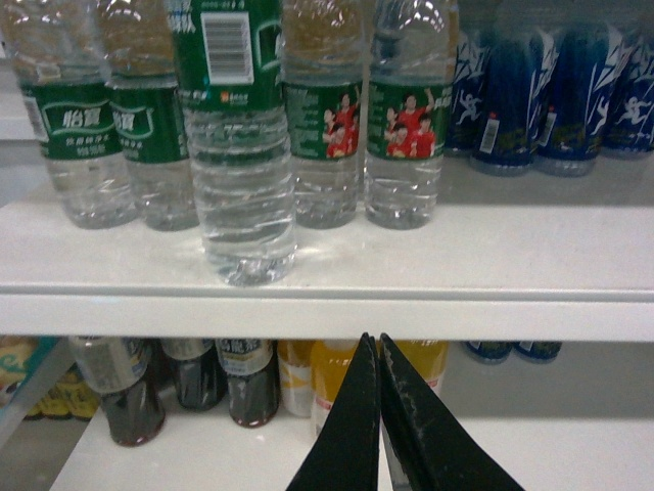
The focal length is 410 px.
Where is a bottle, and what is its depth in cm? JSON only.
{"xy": [230, 87], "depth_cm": 20.4}
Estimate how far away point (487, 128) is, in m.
0.449
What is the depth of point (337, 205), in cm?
34.0
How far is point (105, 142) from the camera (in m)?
0.317
